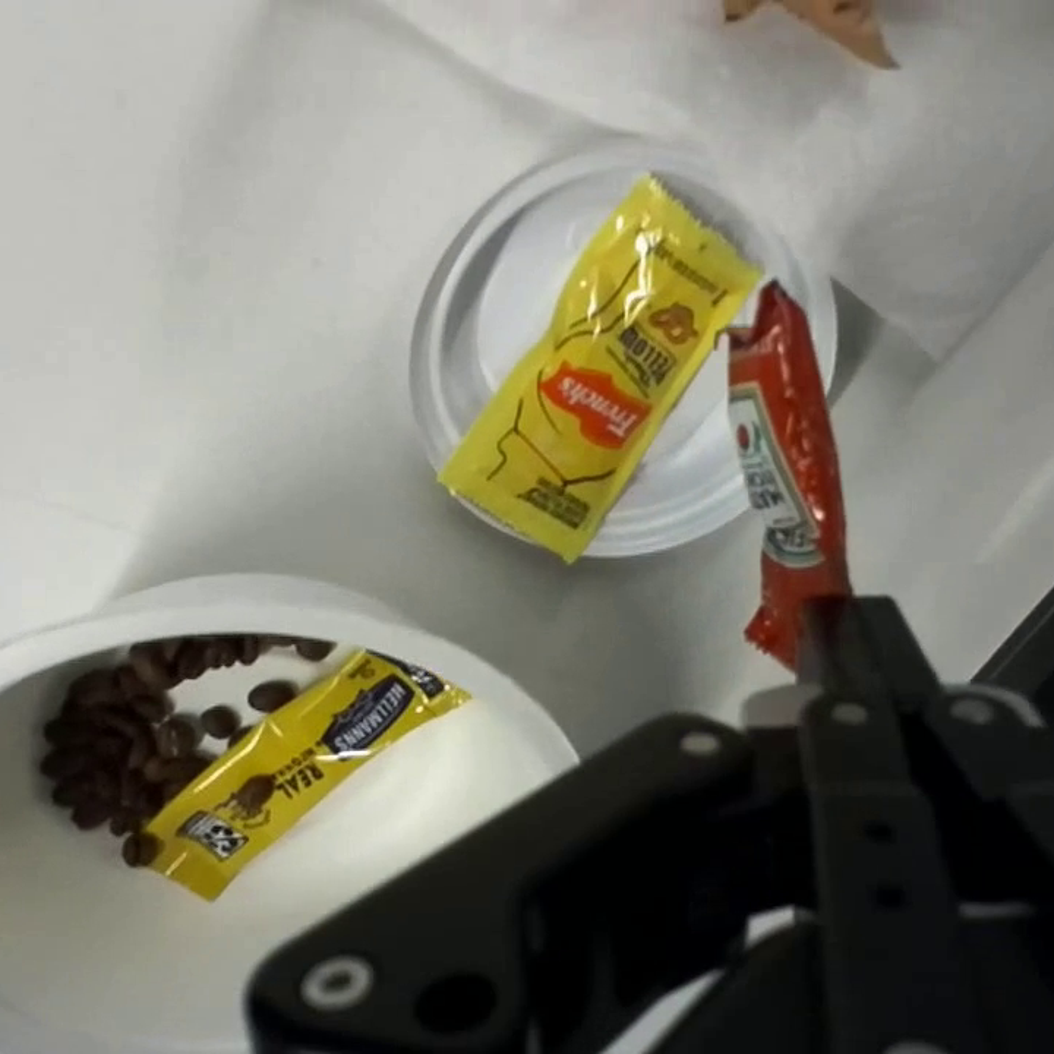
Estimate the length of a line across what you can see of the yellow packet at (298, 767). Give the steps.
Actual size ≈ 2.4 cm
Edges: (261, 720), (322, 798)
Size in the image = √((322 − 261)² + (798 − 720)²) = 99 px
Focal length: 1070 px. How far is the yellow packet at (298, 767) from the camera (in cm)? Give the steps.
Distance = focal length × actual size ÷ size in the image = 1070 × 2.4 ÷ 99 = 25.9 cm
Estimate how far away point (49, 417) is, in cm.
22.1
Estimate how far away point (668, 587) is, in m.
0.284
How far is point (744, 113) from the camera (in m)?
0.214
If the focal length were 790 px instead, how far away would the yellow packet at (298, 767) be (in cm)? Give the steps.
Distance = focal length × actual size ÷ size in the image = 790 × 2.4 ÷ 99 = 19.2 cm
